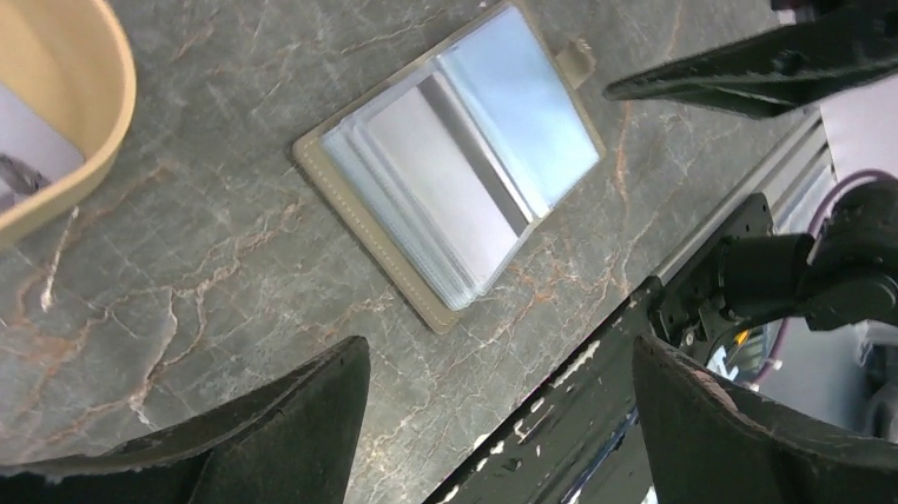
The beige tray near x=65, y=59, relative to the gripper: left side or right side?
Going by the photo, left.

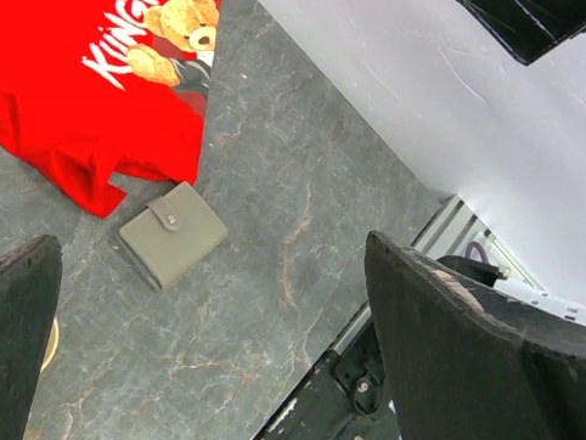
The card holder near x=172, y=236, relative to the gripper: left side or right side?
Going by the photo, left.

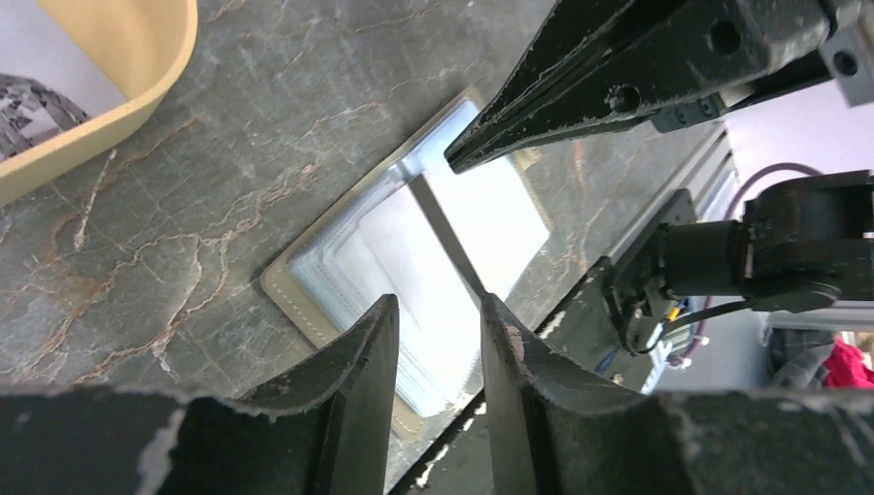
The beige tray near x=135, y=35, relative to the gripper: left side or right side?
Going by the photo, left.

